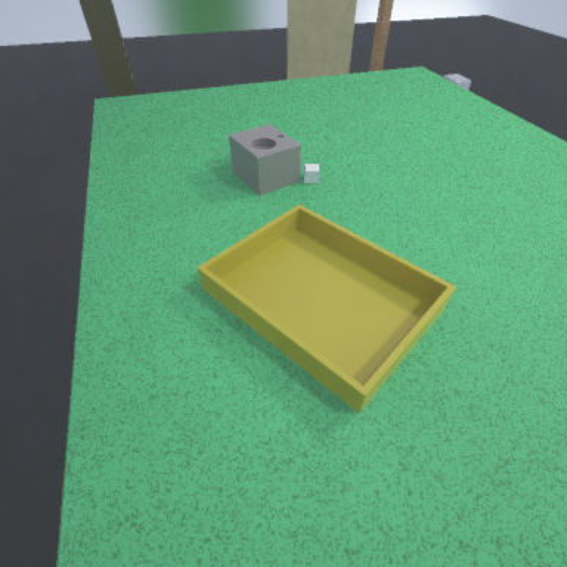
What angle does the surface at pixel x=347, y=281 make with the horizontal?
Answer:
0°.
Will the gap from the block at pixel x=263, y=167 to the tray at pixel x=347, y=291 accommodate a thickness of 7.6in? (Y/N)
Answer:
N.
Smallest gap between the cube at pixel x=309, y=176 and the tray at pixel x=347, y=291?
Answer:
4.2in.
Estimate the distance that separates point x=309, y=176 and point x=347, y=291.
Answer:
9.4in.
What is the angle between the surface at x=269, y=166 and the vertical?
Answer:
0°.
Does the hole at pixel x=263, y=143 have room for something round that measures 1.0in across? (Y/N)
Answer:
Y.
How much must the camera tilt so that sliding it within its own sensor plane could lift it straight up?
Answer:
46°.
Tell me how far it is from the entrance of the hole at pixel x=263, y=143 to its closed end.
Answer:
0.5in.
